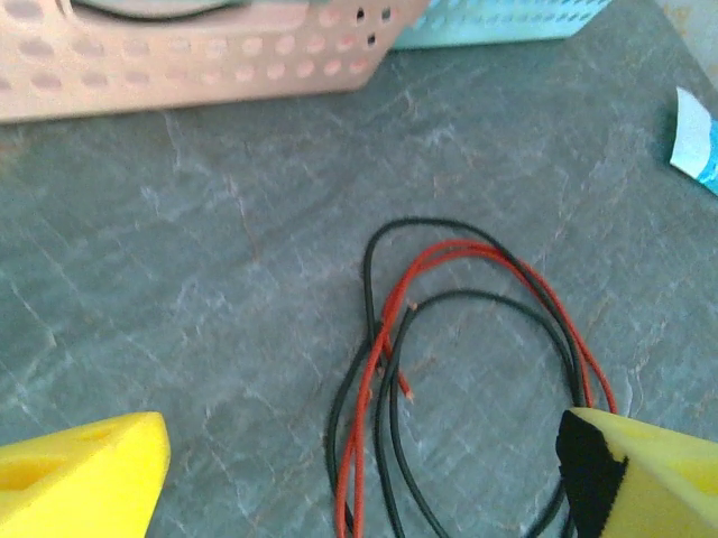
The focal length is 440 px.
[request] Which is closer to the camera if you compare the surface at (476, 466) and the surface at (530, 57)?
[reply] surface at (476, 466)
[request] Which is closer to the camera if you compare the surface at (258, 132) and the surface at (237, 510)?
[reply] surface at (237, 510)
[request] Which is closer to the camera if you compare the surface at (422, 207) and the surface at (616, 140)?
[reply] surface at (422, 207)
[request] So how far away from us is the surface at (542, 385) in this picture in cm? Round it. Digits only.
[reply] 22
[request] How far is the surface at (422, 207) to the surface at (530, 57) in cm? Round it. Digits only.
[reply] 18
